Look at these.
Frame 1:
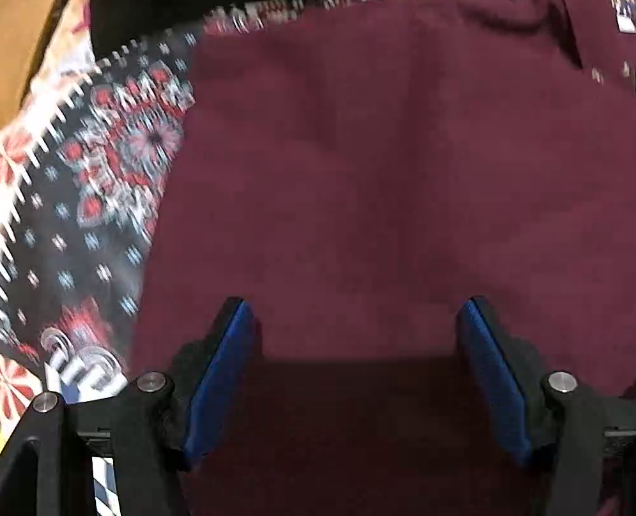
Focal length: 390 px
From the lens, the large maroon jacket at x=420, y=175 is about 14.5cm away.
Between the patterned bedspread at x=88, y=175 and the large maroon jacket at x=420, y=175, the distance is 15.4cm.
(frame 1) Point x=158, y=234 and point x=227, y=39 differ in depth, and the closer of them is point x=158, y=234.
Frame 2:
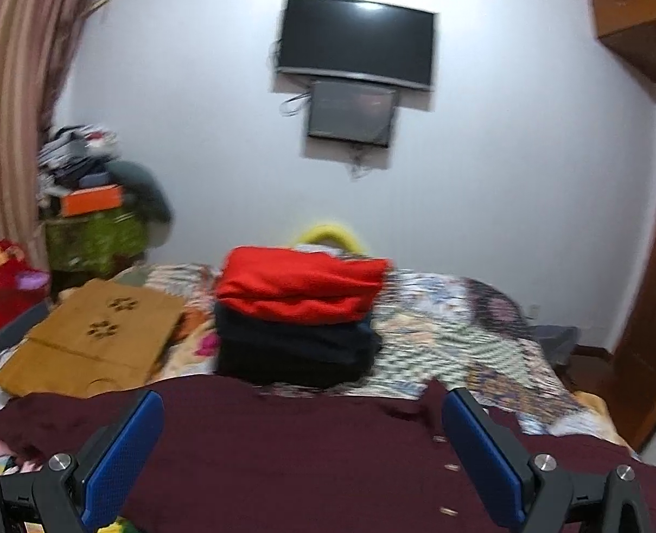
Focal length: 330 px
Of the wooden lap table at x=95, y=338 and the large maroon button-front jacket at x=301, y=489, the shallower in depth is the large maroon button-front jacket.
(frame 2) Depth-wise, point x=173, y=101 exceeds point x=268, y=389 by 97.1cm.
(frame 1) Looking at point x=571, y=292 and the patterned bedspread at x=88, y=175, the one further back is the patterned bedspread at x=88, y=175.
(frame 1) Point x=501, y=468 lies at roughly 10.9cm from the camera.
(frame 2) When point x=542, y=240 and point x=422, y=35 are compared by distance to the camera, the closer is point x=422, y=35.
